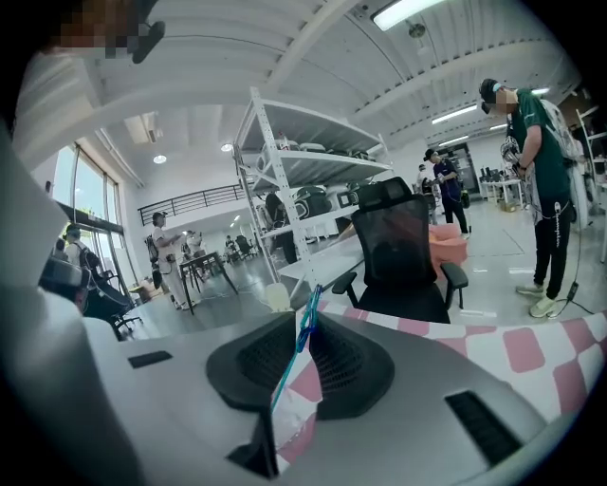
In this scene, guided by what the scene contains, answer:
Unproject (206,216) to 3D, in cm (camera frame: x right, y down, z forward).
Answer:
(-443.9, -116.1, 580.7)

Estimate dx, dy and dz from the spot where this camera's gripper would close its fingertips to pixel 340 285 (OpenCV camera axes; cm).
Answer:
(21.6, 19.0, 66.9)

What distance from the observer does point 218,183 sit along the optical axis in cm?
597.3

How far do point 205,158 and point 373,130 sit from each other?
22.738ft

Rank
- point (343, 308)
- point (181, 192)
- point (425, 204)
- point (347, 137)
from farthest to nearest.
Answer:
point (181, 192) > point (347, 137) > point (425, 204) > point (343, 308)

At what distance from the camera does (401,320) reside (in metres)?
0.26

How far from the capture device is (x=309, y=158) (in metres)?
0.86

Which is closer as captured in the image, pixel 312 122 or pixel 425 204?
pixel 425 204

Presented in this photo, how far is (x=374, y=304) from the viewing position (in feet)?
2.64

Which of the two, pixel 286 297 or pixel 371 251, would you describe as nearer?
pixel 371 251

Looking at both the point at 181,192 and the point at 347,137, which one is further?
the point at 181,192

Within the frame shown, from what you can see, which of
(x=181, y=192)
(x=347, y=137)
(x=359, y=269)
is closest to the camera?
(x=359, y=269)

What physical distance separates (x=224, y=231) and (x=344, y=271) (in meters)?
6.72

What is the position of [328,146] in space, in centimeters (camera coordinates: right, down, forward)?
(32.7, -121.8, 161.5)

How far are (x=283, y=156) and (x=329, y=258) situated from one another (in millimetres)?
885

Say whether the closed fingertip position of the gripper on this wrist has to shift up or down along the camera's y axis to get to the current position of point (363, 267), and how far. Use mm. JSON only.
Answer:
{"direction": "down", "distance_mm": 142}

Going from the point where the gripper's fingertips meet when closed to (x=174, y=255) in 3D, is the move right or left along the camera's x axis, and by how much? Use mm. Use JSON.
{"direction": "left", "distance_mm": 2108}

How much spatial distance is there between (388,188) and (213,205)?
7154 mm

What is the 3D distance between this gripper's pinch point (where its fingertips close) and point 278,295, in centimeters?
110.2

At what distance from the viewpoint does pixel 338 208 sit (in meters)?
1.28

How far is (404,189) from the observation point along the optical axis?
2.543 ft

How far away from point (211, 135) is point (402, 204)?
6692 mm

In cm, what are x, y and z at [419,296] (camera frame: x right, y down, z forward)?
(68.4, 31.9, 67.3)

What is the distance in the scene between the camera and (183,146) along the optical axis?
13.377 ft

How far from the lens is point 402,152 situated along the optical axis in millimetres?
4075

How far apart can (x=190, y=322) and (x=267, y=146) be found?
7.274ft

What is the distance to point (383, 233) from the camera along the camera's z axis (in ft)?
2.92
